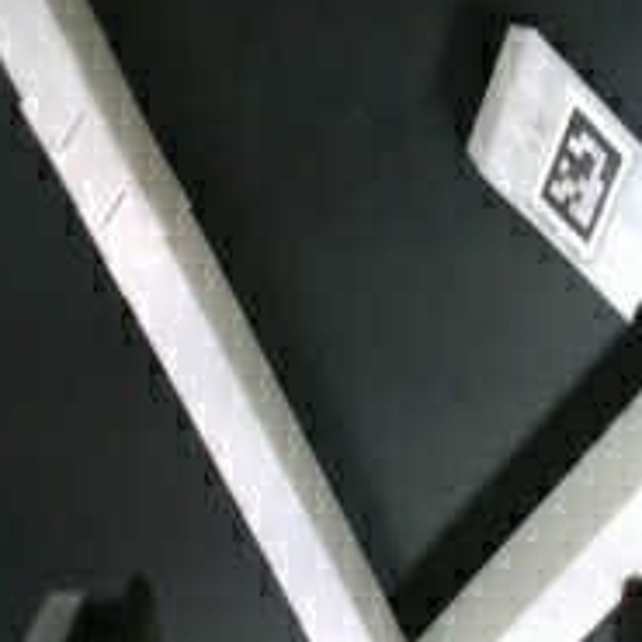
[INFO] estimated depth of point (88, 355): 243 millimetres.
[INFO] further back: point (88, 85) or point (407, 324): Point (407, 324).
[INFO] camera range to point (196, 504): 252 millimetres.
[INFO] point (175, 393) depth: 243 millimetres.
